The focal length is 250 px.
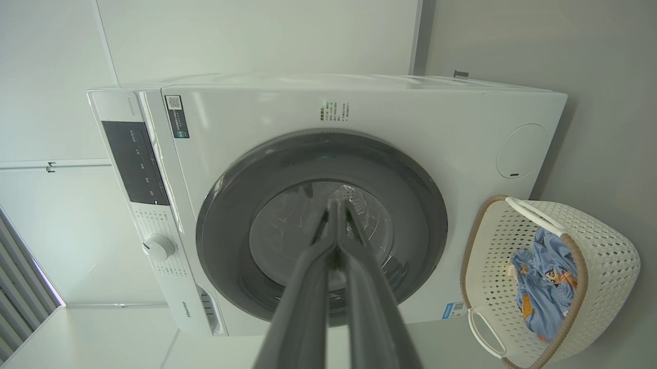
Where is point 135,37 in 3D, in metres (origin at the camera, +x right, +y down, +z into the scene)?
(-0.691, -0.587, 0.890)

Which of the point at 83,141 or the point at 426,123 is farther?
the point at 83,141

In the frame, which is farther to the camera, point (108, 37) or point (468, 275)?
point (108, 37)

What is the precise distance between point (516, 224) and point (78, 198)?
1591 mm

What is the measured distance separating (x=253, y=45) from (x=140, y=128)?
2.373 feet

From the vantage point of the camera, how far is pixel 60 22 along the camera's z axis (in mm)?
833

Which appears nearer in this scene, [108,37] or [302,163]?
[302,163]

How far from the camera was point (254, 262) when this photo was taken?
532 mm

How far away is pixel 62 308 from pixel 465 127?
6.419 feet

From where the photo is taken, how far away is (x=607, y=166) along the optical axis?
415 mm

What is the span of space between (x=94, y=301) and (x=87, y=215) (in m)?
0.543

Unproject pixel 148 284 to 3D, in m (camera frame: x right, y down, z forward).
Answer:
(-0.934, 0.440, 1.307)

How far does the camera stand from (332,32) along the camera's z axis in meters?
0.940

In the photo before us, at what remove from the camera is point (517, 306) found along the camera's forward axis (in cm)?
54.9

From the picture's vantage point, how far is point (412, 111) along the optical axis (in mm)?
422

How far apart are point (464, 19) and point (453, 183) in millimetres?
648

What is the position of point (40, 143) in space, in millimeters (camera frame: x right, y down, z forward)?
(-1173, -231, 986)

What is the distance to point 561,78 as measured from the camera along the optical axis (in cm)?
49.3

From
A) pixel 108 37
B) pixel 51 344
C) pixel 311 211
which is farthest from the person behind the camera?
pixel 51 344

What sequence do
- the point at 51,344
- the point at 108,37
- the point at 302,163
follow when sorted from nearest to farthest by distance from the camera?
the point at 302,163 → the point at 108,37 → the point at 51,344

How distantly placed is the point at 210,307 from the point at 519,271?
679 mm

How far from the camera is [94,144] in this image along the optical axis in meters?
1.010

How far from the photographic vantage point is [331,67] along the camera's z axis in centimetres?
99.5
